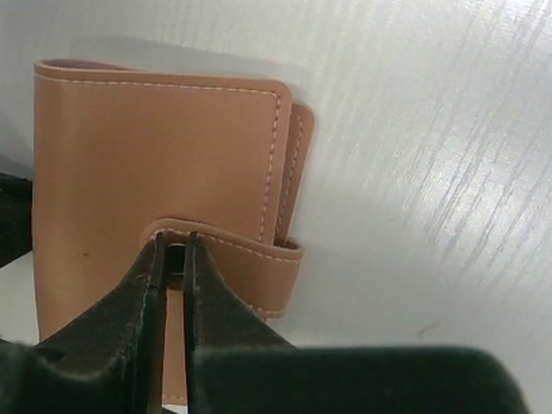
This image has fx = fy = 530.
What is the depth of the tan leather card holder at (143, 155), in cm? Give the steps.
True size ~ 7.5 cm
Edges: (34, 199), (293, 202)
Size in pixels = sqrt((293 - 34)**2 + (202 - 199)**2) = 259 px
Depth = focal length * true size / size in pixels = 530 * 7.5 / 259 = 15.3 cm
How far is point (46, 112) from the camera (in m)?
0.144
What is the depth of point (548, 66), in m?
0.127
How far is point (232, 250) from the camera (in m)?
0.146
